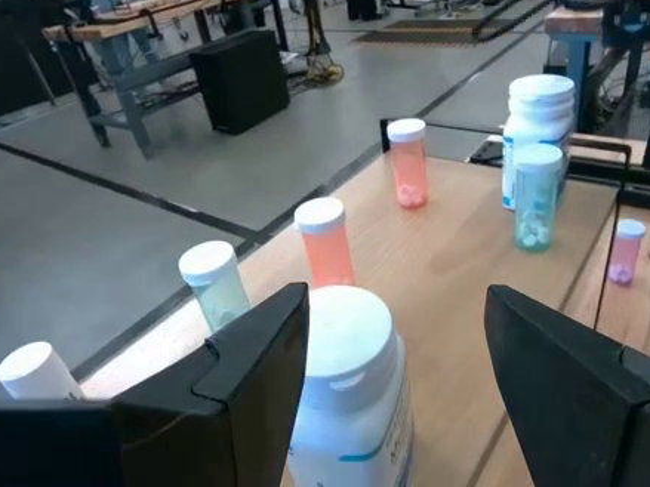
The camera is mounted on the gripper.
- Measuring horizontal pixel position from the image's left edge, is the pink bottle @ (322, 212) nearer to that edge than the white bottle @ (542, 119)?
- Yes.
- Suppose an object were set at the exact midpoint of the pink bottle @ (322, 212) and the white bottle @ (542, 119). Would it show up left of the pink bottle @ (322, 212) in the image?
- No.
